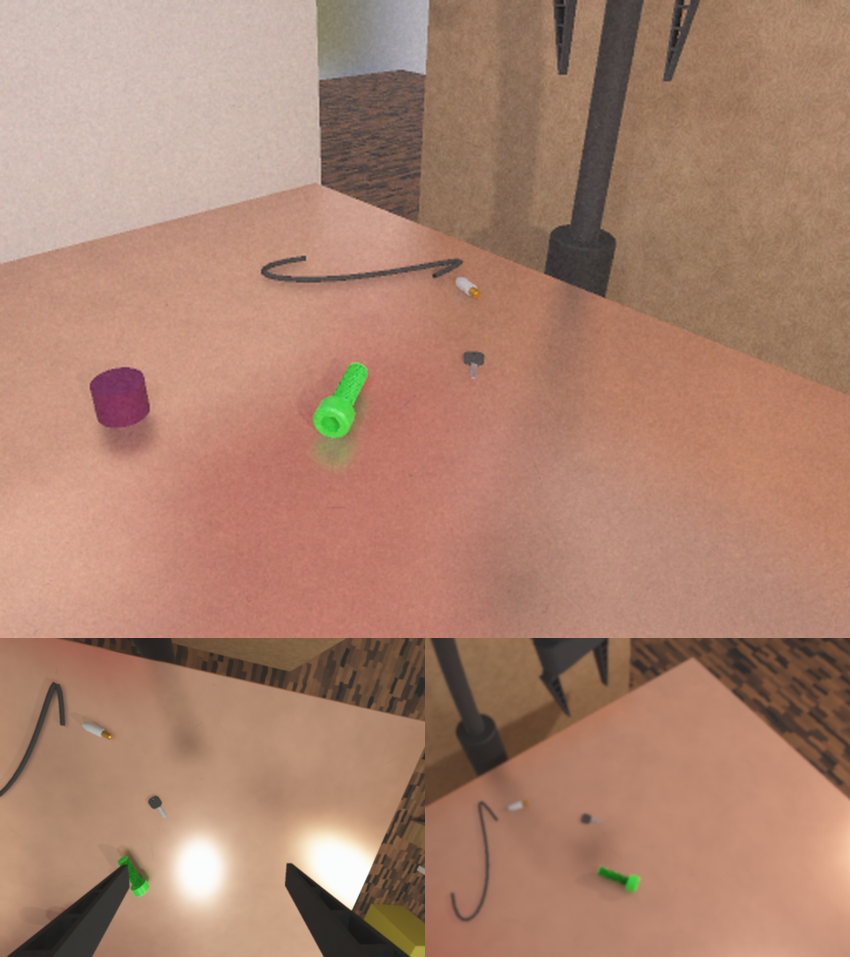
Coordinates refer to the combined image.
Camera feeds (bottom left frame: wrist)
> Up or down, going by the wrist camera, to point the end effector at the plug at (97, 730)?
Up
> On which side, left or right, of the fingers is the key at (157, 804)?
Left
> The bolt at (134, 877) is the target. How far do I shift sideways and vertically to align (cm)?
Left by 13.7 cm, then down by 16.4 cm
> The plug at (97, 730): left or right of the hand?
Left
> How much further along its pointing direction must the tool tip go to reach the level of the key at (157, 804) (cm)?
Around 26.8 cm
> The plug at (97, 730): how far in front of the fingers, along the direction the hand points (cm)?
Around 23.8 cm
